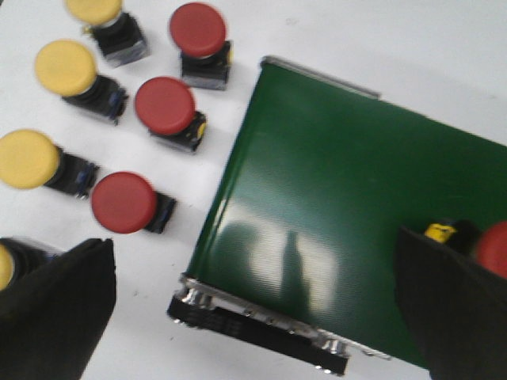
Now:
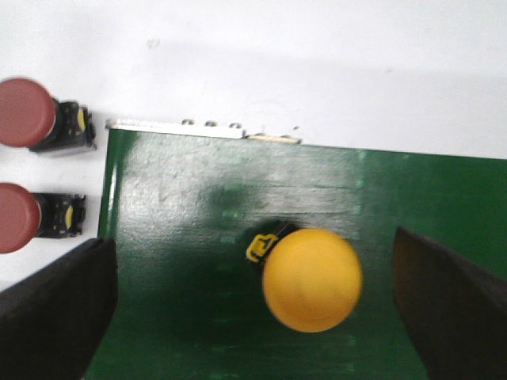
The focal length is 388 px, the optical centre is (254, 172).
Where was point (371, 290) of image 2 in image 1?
hidden
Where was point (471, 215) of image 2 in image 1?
out of view
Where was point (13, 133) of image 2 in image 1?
[193, 43]
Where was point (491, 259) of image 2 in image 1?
out of view
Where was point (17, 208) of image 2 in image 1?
[181, 101]
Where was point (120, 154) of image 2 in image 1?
[269, 85]
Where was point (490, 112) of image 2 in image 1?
out of view
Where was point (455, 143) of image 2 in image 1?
out of view
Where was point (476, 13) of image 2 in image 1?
out of view
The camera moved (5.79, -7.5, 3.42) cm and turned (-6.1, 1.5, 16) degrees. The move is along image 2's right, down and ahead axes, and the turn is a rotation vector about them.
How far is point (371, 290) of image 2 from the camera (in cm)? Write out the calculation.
Same point in image 1: hidden, so can't triangulate
Estimated depth ≈ 22.1 cm
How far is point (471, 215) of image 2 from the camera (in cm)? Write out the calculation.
Same point in image 1: out of view, so can't triangulate
Estimated depth ≈ 22.6 cm
